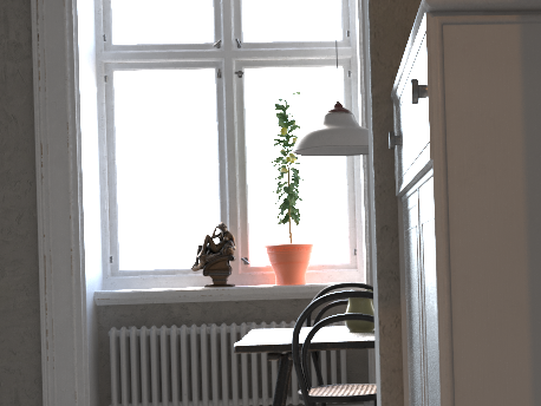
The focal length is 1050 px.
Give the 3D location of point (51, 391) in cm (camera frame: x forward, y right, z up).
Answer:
(512, -103, -90)

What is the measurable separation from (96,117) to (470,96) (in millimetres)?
4598

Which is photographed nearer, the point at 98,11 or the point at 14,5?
the point at 14,5

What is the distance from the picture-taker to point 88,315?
5.17 m

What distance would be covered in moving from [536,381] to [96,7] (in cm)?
485

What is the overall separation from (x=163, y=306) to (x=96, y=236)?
49 cm

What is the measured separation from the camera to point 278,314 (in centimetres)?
531

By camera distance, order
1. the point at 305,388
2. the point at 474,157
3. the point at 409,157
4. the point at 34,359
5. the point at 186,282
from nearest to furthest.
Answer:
the point at 474,157 < the point at 409,157 < the point at 305,388 < the point at 34,359 < the point at 186,282

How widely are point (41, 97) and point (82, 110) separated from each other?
191 millimetres

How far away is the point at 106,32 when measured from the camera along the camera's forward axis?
5629mm

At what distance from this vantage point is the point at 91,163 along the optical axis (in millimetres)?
5386

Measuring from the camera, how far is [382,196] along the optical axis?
1.73m

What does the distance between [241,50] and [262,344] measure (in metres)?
2.21

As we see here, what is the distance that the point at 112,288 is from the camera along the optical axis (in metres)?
5.53

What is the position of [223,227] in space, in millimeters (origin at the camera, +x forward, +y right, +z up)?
(5389, -232, -125)

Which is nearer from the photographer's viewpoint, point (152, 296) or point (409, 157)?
point (409, 157)

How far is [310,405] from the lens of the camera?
11.7 feet

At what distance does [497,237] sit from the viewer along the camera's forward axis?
107 cm

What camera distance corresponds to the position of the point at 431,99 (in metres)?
1.09

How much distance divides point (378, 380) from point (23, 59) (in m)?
3.86

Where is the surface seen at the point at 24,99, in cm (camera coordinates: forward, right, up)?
(523, -116, 49)

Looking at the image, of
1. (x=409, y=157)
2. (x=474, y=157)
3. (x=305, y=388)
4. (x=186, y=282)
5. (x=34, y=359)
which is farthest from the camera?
(x=186, y=282)

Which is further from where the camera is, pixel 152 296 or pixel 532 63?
pixel 152 296
